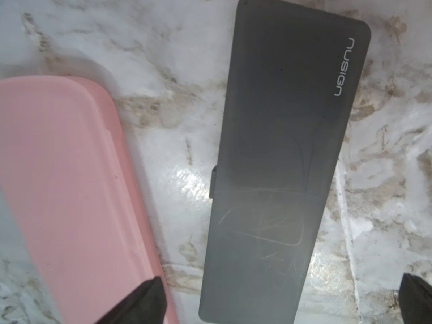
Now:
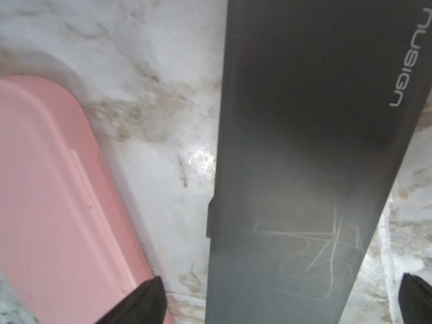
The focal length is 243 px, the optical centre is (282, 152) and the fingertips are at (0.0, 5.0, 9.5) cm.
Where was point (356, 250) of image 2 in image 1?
[319, 200]
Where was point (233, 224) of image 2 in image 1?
[230, 184]
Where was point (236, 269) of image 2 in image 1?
[232, 221]
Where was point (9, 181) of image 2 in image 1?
[50, 157]
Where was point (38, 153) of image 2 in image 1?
[79, 133]
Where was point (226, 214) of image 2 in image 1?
[225, 176]
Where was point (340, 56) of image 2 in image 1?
[302, 64]
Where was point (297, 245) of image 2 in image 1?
[277, 198]
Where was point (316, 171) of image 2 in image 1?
[290, 140]
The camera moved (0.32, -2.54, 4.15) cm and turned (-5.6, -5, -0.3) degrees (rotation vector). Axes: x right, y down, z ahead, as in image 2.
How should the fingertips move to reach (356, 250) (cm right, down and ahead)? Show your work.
Match in image 1: (319, 200)
Lens distortion: small
With the camera's turn undone = (319, 200) rotated by (5.6, 5, 0.3) degrees = (340, 177)
Disparity in y = 177 - 250 = -73 px
Pixels from centre = 177 - 152 = 25 px
Depth = (focal length * move down - pixels from centre * move ahead) / disparity = (243 * (-2.54) - 25 * 4.15) / (-73) = (-617.22 - 103.75) / (-73) = -720.97 / (-73) = 9.9 cm
Right of the camera: about 3.0 cm
Down from the camera: about 3.7 cm
From the fingertips = (right, down, depth) - fingertips = (3.0, 3.7, 9.9) - (0.0, 5.0, 9.5) = (3.0, -1.3, 0.4) cm
Is that point where the fingertips would close? maybe
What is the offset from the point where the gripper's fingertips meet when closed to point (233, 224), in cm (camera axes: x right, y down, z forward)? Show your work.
Match in image 1: (230, 184)
Lens distortion: small
With the camera's turn undone = (230, 184) rotated by (5.6, 5, 0.3) degrees = (252, 160)
Disparity in y = 160 - 224 = -64 px
Pixels from centre = 160 - 152 = 8 px
Depth = (focal length * move down - pixels from centre * move ahead) / disparity = (243 * (-2.54) - 8 * 4.15) / (-64) = (-617.22 - 33.2) / (-64) = -650.42 / (-64) = 10.2 cm
Right of the camera: about -2.1 cm
Down from the camera: about 2.8 cm
From the fingertips = (right, down, depth) - fingertips = (-2.1, 2.8, 10.2) - (0.0, 5.0, 9.5) = (-2.1, -2.2, 0.7) cm
Is that point where the fingertips would close? no
